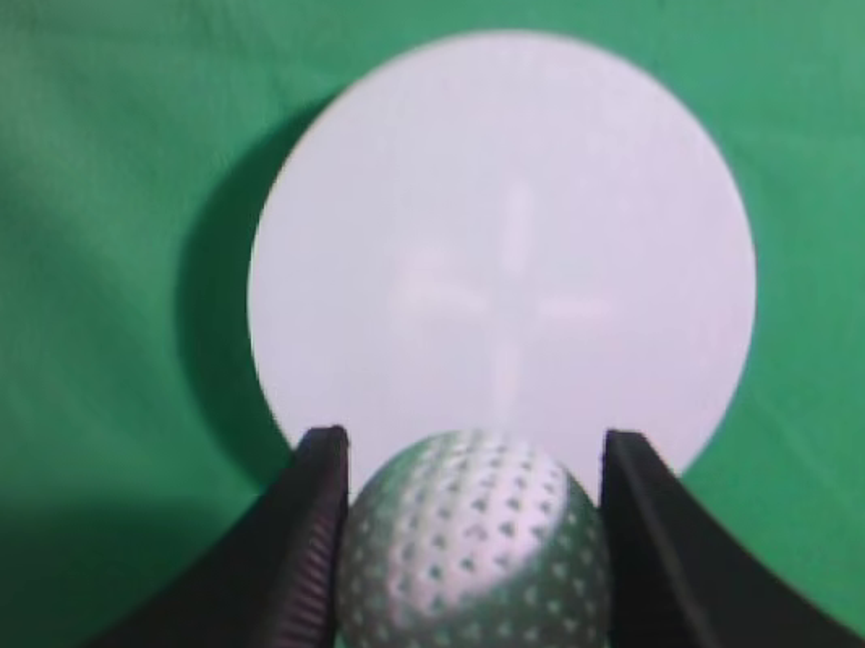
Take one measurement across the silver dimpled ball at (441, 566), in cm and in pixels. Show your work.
Physical span: about 3.4 cm
Endpoints: (339, 566), (606, 566)
Span in pixels = 606 - 339 = 267 px
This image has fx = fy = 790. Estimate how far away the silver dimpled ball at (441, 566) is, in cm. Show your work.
Depth = focal length * physical span / span in pixels = 790 * 3.4 / 267 = 10.1 cm
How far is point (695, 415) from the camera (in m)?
0.196
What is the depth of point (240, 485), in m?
0.204
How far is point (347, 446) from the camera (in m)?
0.113
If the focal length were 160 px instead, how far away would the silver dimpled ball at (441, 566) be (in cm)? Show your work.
Depth = focal length * physical span / span in pixels = 160 * 3.4 / 267 = 2.0 cm
